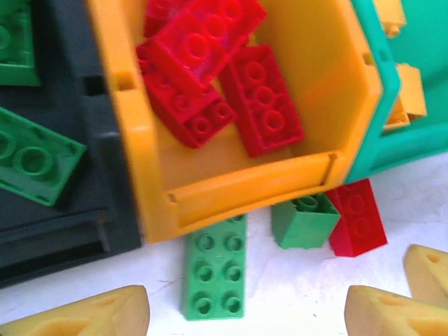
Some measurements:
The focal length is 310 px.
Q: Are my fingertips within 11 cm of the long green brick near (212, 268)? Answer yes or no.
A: Yes.
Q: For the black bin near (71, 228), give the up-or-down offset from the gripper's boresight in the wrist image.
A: Up 0.6 cm.
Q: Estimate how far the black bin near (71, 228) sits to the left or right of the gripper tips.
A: Left 6.9 cm.
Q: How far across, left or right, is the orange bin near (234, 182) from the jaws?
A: Left 0.5 cm.
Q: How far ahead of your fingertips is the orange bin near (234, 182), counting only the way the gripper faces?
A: 6.5 cm.
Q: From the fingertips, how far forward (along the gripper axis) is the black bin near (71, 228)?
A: 3.2 cm.
